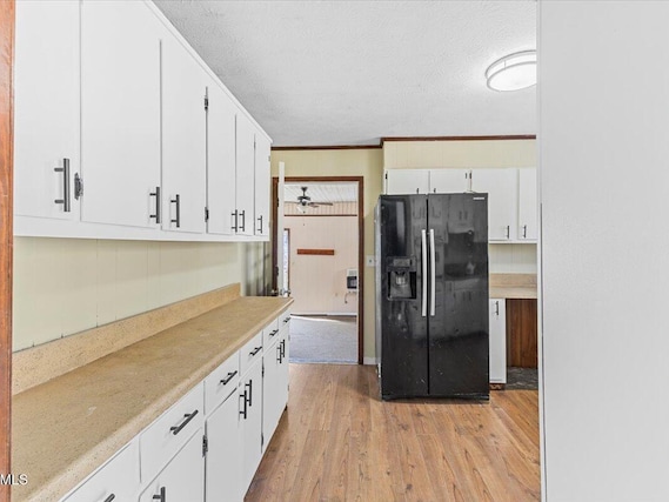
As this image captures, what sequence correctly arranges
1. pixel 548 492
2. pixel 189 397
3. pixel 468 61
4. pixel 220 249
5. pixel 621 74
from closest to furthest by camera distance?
pixel 621 74 → pixel 548 492 → pixel 189 397 → pixel 468 61 → pixel 220 249

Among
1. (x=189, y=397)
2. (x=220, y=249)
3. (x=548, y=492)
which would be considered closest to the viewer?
(x=548, y=492)

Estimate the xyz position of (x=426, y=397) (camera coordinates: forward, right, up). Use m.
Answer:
(3.32, 0.80, -1.27)

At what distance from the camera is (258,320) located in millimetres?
2278

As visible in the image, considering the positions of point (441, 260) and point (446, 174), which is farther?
point (446, 174)

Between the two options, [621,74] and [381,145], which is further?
[381,145]

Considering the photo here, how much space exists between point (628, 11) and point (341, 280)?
288 inches

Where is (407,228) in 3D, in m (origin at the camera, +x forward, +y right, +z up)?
(3.22, 0.61, 0.19)

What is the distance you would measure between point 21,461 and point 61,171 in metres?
0.68

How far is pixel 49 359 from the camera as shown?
1.33 m

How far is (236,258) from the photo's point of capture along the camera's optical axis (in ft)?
11.4

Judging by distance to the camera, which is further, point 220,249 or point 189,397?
point 220,249

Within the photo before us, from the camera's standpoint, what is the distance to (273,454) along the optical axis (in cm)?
246

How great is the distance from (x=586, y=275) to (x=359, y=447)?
220 cm

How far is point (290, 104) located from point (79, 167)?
2244mm

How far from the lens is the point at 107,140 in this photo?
1208 millimetres

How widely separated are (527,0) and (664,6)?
151cm

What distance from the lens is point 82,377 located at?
1341 mm

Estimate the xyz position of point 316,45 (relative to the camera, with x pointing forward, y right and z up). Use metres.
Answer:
(2.19, -0.10, 1.17)

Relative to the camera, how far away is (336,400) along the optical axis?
3330 mm

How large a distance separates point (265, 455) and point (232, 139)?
6.48 feet

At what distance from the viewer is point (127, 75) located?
131 cm

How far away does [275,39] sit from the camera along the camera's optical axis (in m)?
2.14
